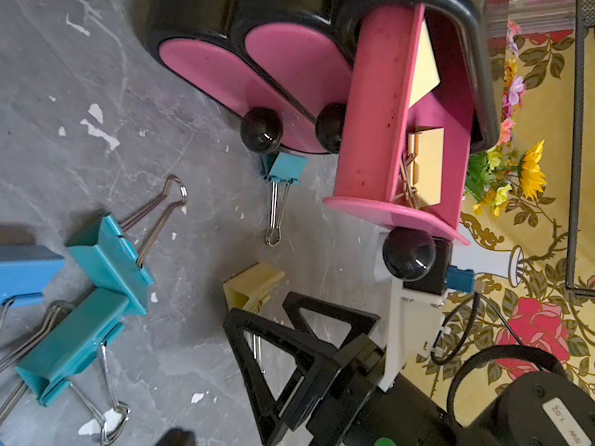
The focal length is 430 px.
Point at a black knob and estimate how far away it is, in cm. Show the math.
Position in the image: (408, 250)
Edges: (382, 245), (434, 262)
Apparent size = sqrt((434 - 382)**2 + (262 - 245)**2) = 55 px
Actual size ~ 3.2 cm
Distance = focal length * actual size / apparent size = 430 * 3.2 / 55 = 25.0 cm
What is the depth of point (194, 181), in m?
0.292
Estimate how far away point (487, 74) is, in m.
0.216
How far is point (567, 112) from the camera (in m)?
0.737
